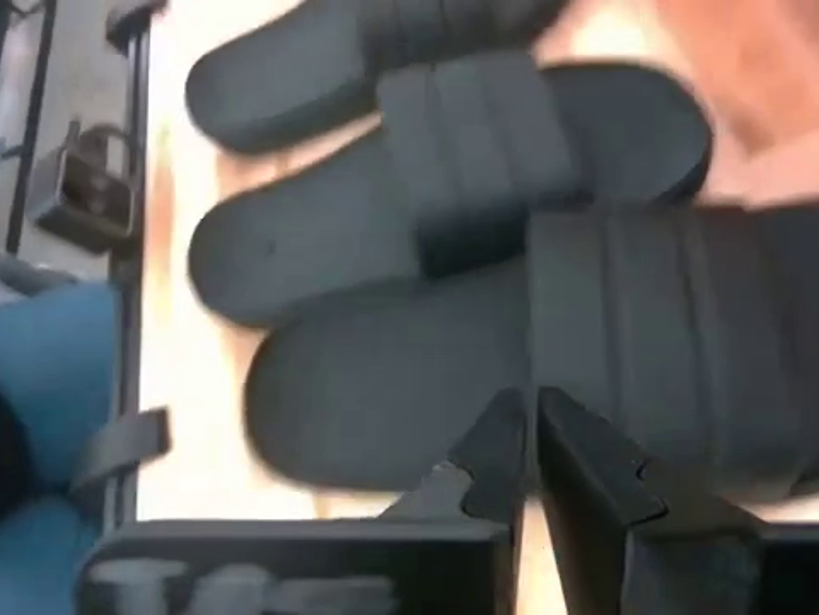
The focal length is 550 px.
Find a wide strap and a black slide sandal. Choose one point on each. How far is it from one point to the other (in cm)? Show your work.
Wide strap: at (482, 152), depth ≈ 20.5 cm
Black slide sandal: at (284, 82), depth ≈ 30.1 cm
Difference in the image plane ≈ 12.6 cm
Depth difference = 30.1 - 20.5 = 9.6 cm
Total distance = √(difference in the image plane² + depth difference²) = √(12.6² + 9.6²) = 15.8 cm
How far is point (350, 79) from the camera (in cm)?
28.5
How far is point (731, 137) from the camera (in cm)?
22.9
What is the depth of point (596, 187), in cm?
21.0
